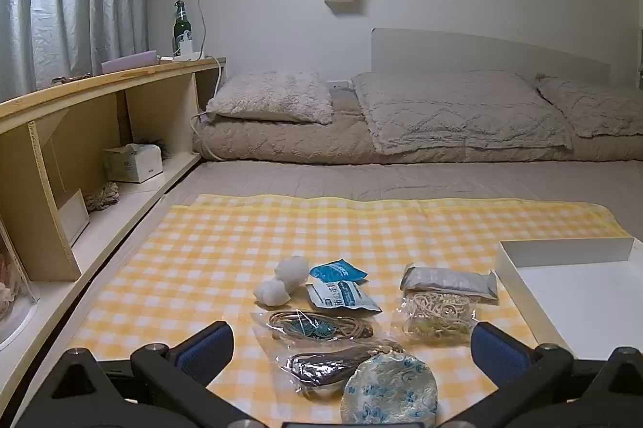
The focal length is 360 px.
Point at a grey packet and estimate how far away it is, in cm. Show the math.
Pixel: (447, 282)
Edge pixels: (401, 279), (497, 288)
Size in pixels = √((497 − 401)² + (288 − 279)²) = 96 px
True size ≈ 14.0 cm
Distance from the camera = focal length × true size / size in pixels = 360 × 14.0 / 96 = 52.5 cm
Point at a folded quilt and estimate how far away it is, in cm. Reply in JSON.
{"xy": [450, 116], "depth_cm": 103.3}
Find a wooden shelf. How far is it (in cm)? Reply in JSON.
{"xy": [88, 92], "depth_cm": 43.3}
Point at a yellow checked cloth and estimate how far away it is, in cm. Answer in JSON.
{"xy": [218, 246], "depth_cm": 58.7}
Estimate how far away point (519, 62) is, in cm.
125.8
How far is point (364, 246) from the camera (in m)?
0.622
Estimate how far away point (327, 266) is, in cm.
53.5
